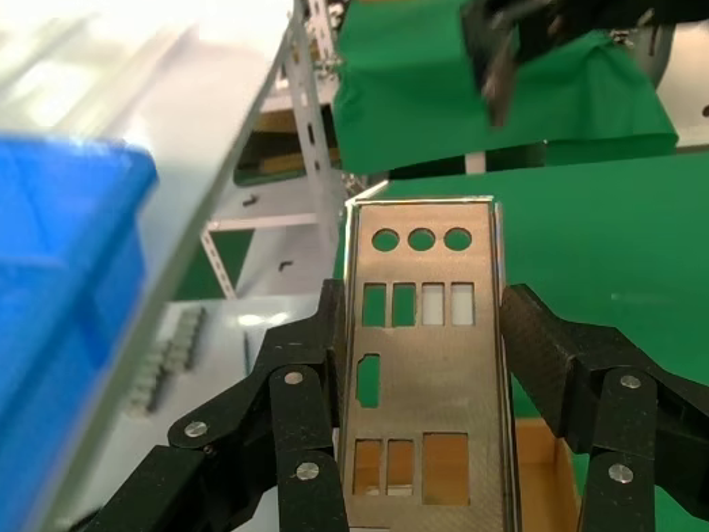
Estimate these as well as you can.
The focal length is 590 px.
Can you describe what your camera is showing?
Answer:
Black gripper fingers hold a metal plate with round and rectangular cutouts above a green surface, with a blue plastic container on a pale surface to the left.
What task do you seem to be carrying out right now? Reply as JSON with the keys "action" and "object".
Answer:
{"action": "holding", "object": "metal plate with cutouts"}
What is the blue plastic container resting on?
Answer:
A pale, shiny surface
I'm trying to figure out how much farther back point (277, 212) is than point (560, 154). Any idea?
Answer:
about 0.31 metres
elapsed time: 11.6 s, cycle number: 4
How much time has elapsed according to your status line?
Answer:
11.6 s
